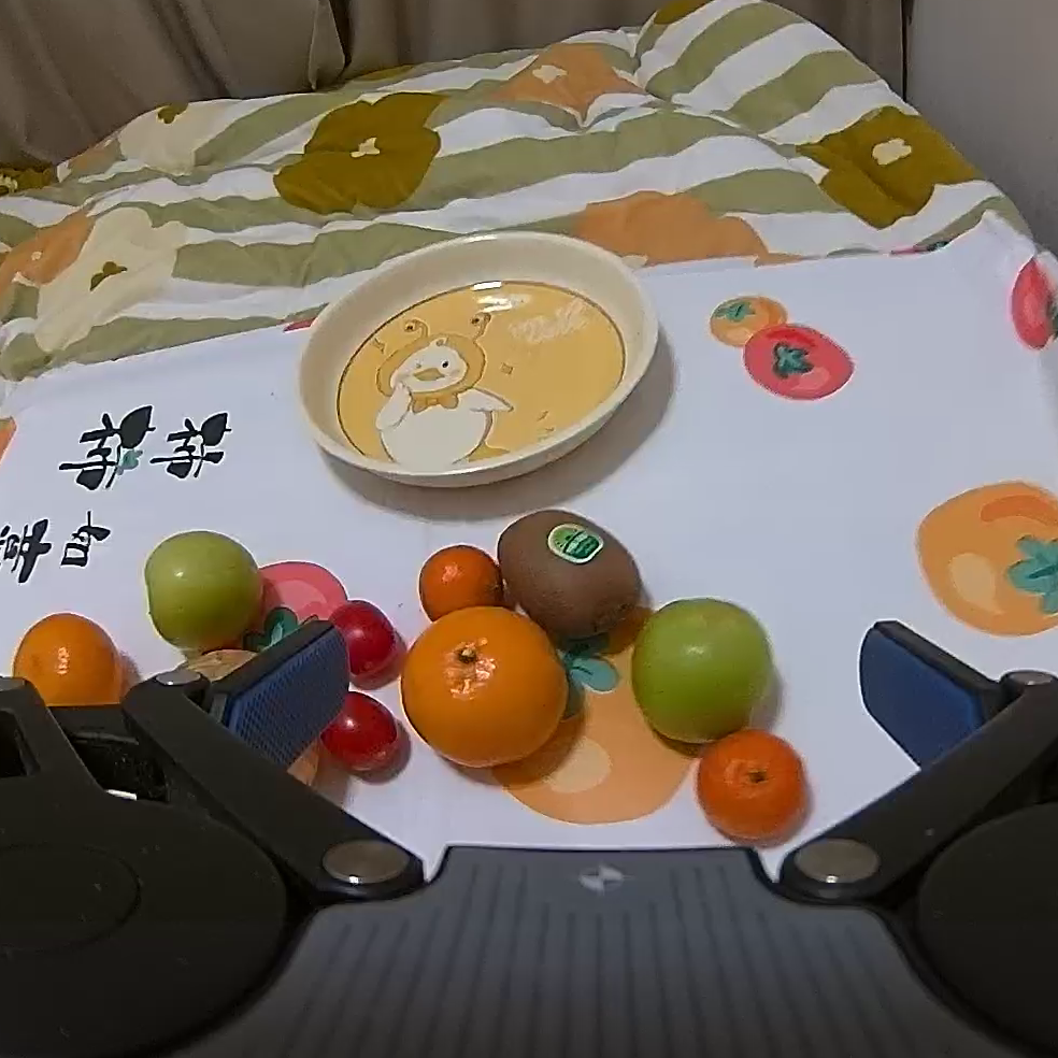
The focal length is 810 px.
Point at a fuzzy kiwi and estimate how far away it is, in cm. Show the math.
Position in the image: (568, 571)
Opposite edges: (512, 524), (625, 625)
Span in the image = sqrt((625 - 512)**2 + (625 - 524)**2) = 152 px
Real span ~ 6.2 cm
Distance from the camera = focal length * real span / span in the image = 810 * 6.2 / 152 = 33.0 cm
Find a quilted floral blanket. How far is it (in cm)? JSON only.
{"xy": [372, 176], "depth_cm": 98.9}
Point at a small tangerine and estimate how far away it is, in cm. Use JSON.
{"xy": [751, 784], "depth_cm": 24.9}
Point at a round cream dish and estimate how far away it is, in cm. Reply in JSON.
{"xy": [480, 359], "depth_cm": 45.0}
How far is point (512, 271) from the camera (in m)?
0.493
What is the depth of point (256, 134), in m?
1.141
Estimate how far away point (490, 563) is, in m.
0.327
